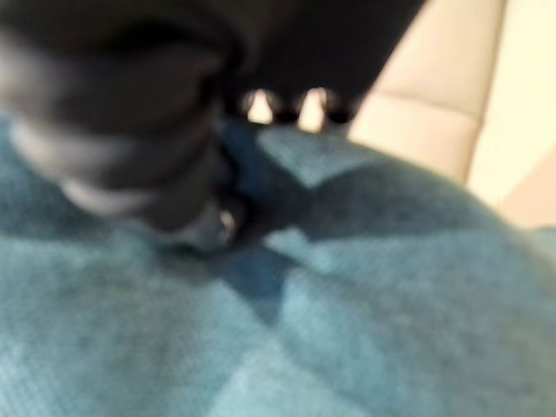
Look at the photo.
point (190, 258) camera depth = 86 millimeters
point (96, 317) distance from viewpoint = 72 millimeters
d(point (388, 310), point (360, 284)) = 10 millimeters
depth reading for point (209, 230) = 79 millimeters
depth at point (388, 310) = 77 millimeters
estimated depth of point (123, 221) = 65 millimeters
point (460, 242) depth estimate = 85 millimeters
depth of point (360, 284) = 79 millimeters
